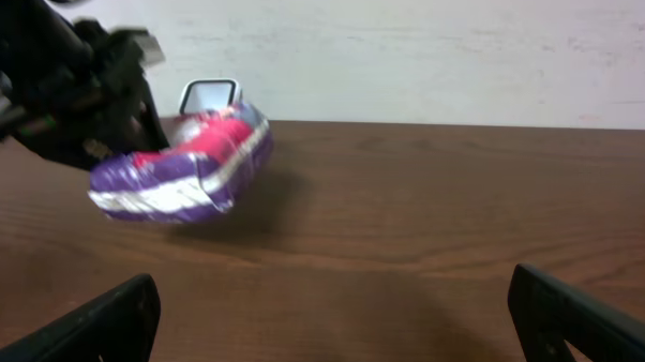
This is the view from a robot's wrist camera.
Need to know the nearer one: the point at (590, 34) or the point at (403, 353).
the point at (403, 353)
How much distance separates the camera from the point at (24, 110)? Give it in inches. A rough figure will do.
around 9 inches
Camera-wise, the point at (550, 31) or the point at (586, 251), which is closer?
the point at (586, 251)
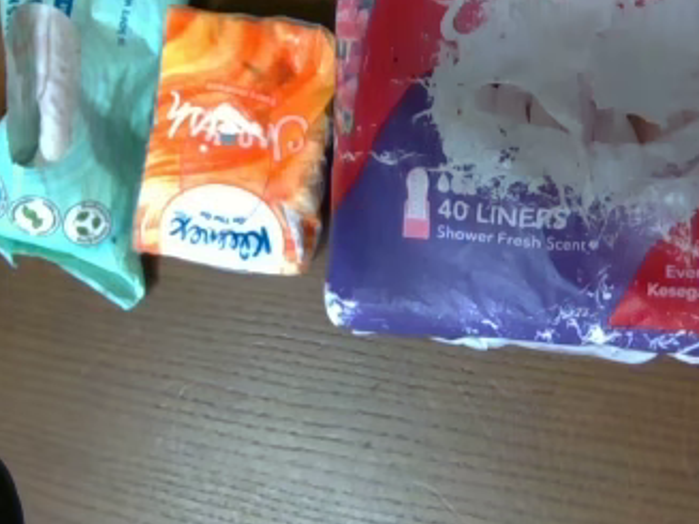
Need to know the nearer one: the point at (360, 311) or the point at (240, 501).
the point at (360, 311)
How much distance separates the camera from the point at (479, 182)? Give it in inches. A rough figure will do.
around 6 inches
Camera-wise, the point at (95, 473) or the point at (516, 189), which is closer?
the point at (516, 189)
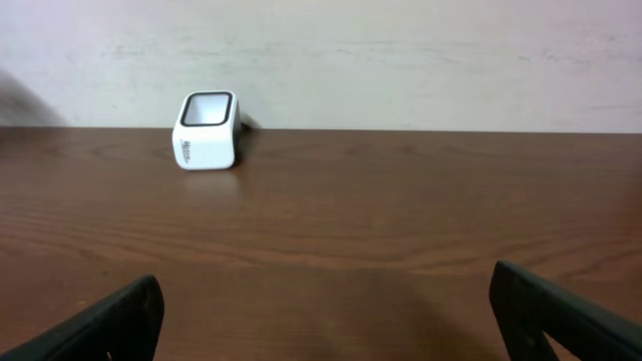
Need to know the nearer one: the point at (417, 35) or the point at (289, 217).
the point at (289, 217)
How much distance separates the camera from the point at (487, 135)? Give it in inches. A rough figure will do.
around 23 inches
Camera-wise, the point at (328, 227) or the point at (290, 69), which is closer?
the point at (328, 227)
